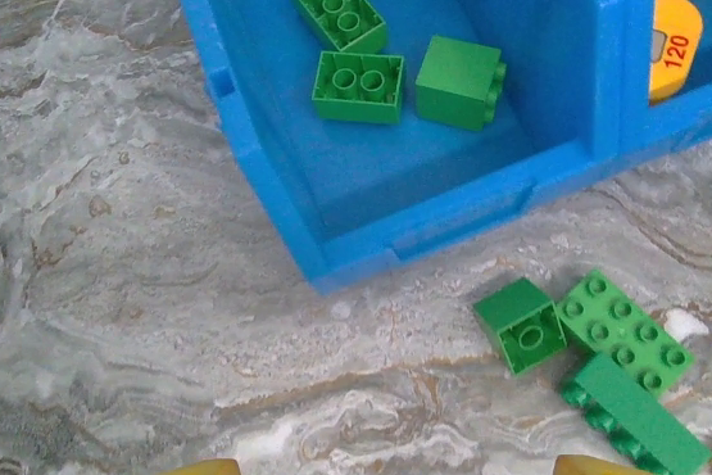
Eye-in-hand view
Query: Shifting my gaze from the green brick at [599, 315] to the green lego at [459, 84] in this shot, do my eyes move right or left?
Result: Left
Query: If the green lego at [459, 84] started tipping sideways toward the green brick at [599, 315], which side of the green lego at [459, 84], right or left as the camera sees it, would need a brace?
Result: Right
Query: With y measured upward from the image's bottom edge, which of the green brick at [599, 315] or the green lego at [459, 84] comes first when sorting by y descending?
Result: The green lego
